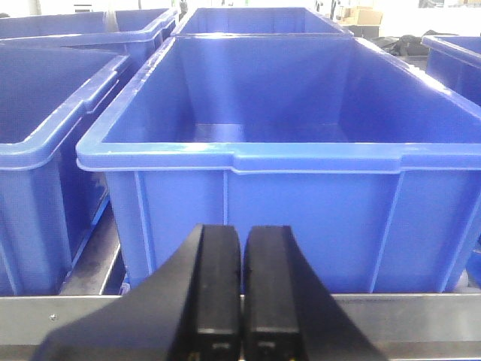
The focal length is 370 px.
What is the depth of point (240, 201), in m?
0.298
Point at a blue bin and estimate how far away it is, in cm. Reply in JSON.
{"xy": [55, 90], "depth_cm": 59.2}
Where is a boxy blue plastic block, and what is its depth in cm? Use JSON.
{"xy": [234, 20], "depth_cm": 107.9}
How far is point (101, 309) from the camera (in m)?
0.075
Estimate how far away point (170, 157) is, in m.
0.272
